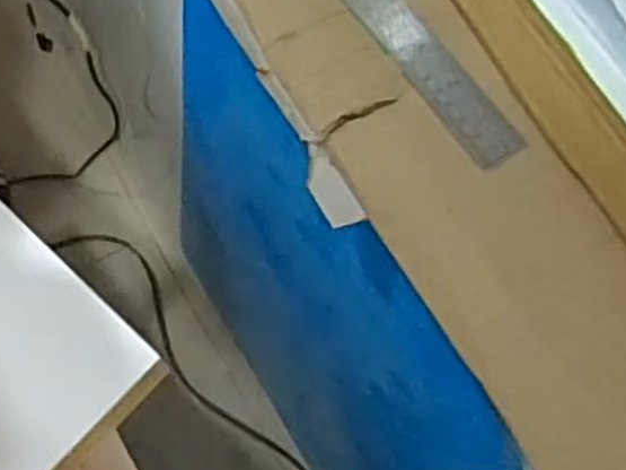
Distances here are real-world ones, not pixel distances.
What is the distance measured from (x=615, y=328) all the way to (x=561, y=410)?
47 mm

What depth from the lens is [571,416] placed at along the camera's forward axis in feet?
1.482

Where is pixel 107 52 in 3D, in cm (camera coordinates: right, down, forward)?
(-26.2, -23.3, 109.3)

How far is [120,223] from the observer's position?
128.7 cm

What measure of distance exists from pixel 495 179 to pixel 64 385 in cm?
38.6

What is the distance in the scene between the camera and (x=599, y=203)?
47.0 cm

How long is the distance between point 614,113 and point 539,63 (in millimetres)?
44

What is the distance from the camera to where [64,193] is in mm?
1296

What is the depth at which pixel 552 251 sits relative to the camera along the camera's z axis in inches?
18.29

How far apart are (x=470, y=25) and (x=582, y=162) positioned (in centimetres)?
9.5

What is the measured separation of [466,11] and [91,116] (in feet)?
2.710

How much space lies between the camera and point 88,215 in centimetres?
129.8

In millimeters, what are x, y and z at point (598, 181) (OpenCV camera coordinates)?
(138, -27, 470)

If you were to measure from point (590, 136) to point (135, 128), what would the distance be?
82.2cm

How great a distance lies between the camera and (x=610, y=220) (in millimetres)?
467

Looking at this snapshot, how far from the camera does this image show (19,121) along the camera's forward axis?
4.232ft

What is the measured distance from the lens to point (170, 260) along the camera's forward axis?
1.273 meters

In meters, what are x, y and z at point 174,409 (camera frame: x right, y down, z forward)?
(-0.199, 0.246, 1.241)
